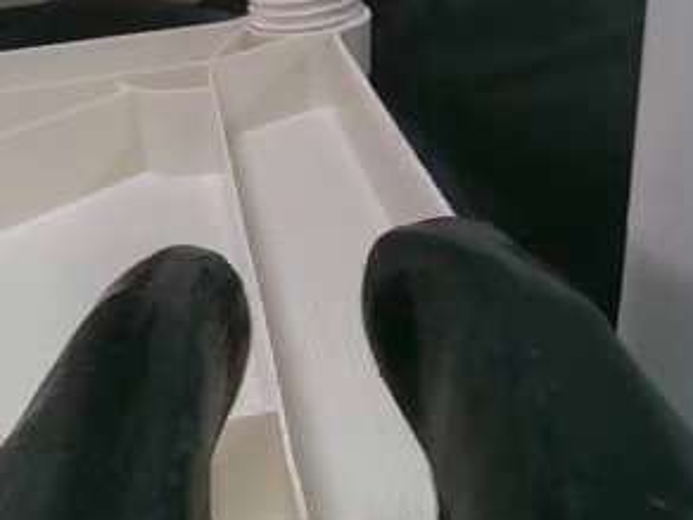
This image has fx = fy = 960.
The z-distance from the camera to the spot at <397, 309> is 92 mm.
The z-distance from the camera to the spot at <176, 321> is 81 mm.
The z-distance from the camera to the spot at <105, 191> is 304 mm.
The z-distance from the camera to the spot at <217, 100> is 319 mm.
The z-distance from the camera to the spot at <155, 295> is 84 mm.
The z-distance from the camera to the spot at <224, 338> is 87 mm.
